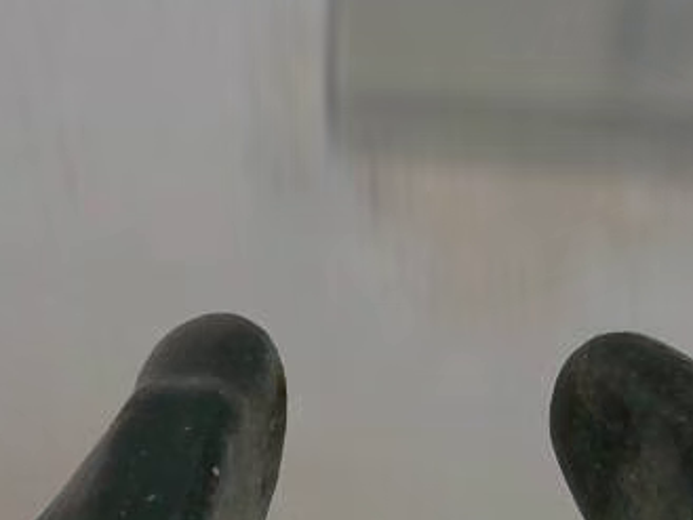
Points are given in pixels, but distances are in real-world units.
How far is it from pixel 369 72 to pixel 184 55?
0.044 m

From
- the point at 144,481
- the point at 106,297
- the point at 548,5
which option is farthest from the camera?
the point at 106,297

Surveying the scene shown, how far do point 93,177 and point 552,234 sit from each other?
0.118m

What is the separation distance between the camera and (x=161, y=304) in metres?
0.234

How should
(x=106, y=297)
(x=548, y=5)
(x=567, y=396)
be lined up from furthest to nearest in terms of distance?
(x=106, y=297) → (x=548, y=5) → (x=567, y=396)

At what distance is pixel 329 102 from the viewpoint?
204mm

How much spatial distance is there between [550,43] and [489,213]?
4.4 centimetres

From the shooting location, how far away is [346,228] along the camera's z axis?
0.218m

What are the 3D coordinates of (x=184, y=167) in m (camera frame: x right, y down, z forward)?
(-0.041, -0.023, 0.216)

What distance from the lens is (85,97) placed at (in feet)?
0.692

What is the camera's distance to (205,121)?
210 mm

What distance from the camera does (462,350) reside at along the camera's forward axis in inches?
9.04

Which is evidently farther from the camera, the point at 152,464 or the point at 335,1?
the point at 335,1

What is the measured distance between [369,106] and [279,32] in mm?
27

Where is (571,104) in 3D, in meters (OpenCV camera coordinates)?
(0.052, -0.036, 0.196)

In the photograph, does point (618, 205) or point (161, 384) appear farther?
point (618, 205)

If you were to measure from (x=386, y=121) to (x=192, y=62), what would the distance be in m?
0.048

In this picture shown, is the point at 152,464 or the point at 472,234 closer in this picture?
the point at 152,464

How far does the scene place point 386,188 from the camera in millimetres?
212

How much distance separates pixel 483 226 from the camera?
0.214 metres

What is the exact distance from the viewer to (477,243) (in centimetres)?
21.6

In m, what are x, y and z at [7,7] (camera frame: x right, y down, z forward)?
(-0.080, -0.059, 0.204)

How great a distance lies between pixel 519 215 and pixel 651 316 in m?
0.045
